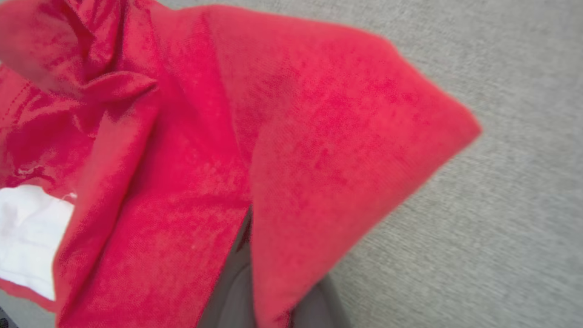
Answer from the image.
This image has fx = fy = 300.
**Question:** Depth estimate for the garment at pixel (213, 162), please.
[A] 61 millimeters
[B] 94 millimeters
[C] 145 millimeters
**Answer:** C

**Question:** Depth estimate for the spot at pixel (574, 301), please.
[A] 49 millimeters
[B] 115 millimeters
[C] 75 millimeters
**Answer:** B

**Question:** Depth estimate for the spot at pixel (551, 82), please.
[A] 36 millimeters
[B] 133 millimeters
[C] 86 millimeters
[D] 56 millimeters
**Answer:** B

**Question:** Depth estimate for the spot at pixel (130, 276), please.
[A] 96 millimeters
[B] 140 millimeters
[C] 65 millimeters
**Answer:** B

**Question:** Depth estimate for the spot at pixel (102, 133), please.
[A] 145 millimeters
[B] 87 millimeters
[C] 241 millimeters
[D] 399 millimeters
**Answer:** A

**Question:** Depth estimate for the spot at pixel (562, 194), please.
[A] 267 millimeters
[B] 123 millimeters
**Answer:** B

